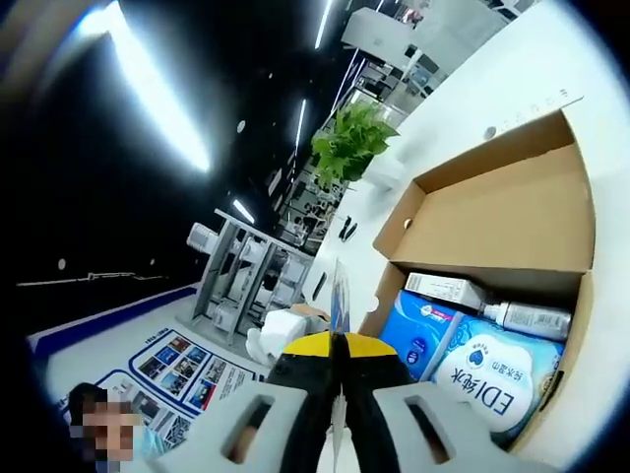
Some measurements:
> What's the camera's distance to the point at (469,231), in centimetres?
About 19.4 cm.
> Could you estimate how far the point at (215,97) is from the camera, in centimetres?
Around 174.2 cm.
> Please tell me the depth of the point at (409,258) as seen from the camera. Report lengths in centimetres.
It's roughly 27.6 cm from the lens.
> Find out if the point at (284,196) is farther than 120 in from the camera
yes
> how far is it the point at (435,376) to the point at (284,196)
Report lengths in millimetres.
About 5819 mm apart.
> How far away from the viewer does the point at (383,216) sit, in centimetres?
Looks like 70.9 cm.
